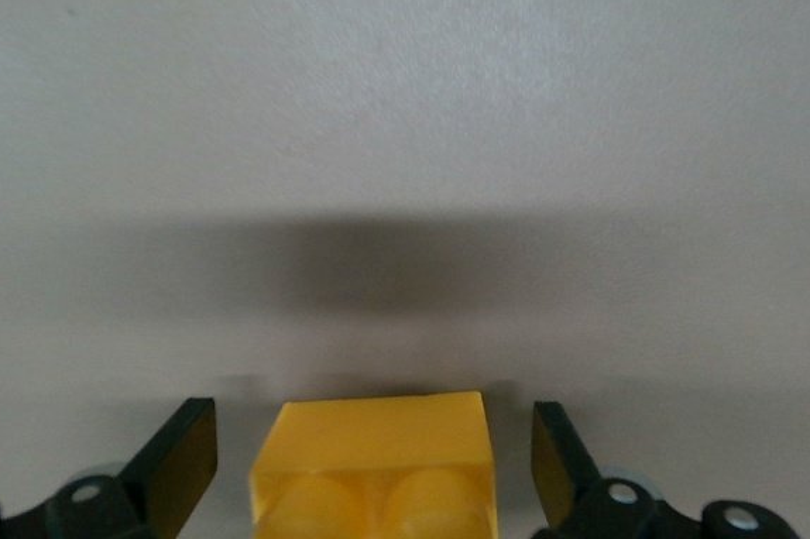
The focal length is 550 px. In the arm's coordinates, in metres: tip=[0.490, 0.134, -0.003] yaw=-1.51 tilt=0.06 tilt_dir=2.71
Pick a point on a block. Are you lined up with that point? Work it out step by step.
Block: at (367, 467)
Where the gripper would land: (376, 413)
Offset right in the image ≈ 0.000 m
Offset up in the image ≈ 0.004 m
Image right, in the arm's axes = (cos(yaw), sin(yaw)) = (cos(-1.51), sin(-1.51)) = (0.061, -0.998)
Image up, in the arm's axes = (-sin(yaw), cos(yaw)) = (0.998, 0.061)
Move = offset right × image right + offset up × image up = 0.000 × (0.061, -0.998) + 0.004 × (0.998, 0.061) = (0.004, 0.000) m
New position = tip + move = (0.490, 0.134) + (0.004, 0.000) = (0.494, 0.134) m
Distance to move = √(0.004² + 0.000²) = 0.004 m
Lined up (within 0.02 m)? 0.004 < 0.02, so yes
